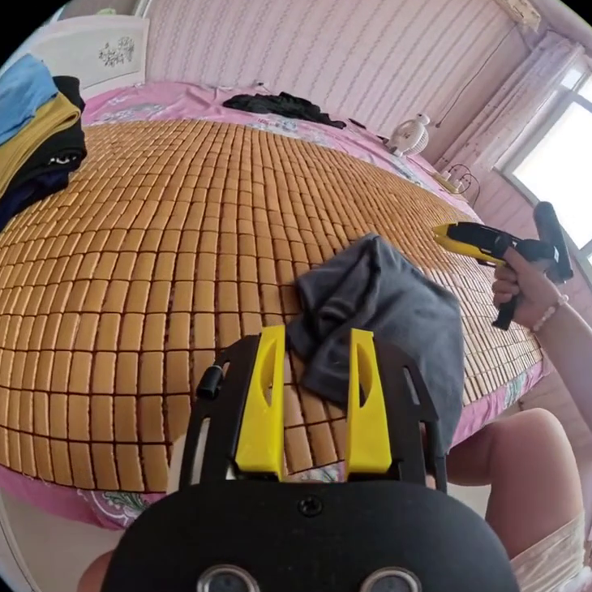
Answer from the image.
Operator: How much distance separates the camera from the point at <353, 154>?
1. 865 millimetres
2. 3530 millimetres
3. 1748 millimetres
Robot: 1
Operator: Estimate the distance that separates the point at <415, 229> and the point at <151, 323>.
1. 1071 millimetres
2. 432 millimetres
3. 680 millimetres
Robot: 3
Operator: The point at <151, 323> is how far from the camera?
1. 121 millimetres
2. 222 millimetres
Robot: 2
Operator: Next, the distance between the point at <391, 166> and the point at <300, 375>.
1. 1149 millimetres
2. 413 millimetres
3. 689 millimetres
4. 248 millimetres
Robot: 1
Operator: What depth would a depth sensor at the camera report for the point at <415, 229>?
1. 192 millimetres
2. 611 millimetres
3. 343 millimetres
4. 108 millimetres
Robot: 2
Operator: Where along the depth axis is the point at <391, 166>, counting from the camera?
1. 523 millimetres
2. 276 millimetres
3. 1872 millimetres
4. 989 millimetres
Robot: 4
Operator: Looking at this photo, what's the depth of the point at <300, 375>?
1. 506 millimetres
2. 56 millimetres
3. 243 millimetres
4. 116 millimetres
Robot: 3
Operator: Estimate, in the real 3D scene, the distance from the point at <475, 170> to the point at <353, 154>.
1. 1055 millimetres
2. 1768 millimetres
3. 629 millimetres
4. 375 millimetres
Robot: 2
